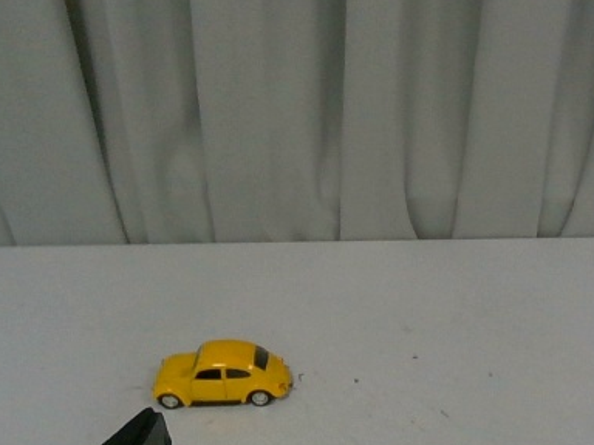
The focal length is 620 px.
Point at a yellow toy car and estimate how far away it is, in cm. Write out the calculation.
Position in the image: (231, 371)
Opposite edges: (156, 375), (290, 371)
Size in the image = √((290 − 156)² + (375 − 371)²) = 134 px
Physical size ≈ 10.0 cm
Depth = focal length × physical size ÷ size in the image = 620 × 10.0 ÷ 134 = 46.3 cm
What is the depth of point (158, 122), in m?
0.59
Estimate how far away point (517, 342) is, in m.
0.56
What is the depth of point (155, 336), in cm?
56.7
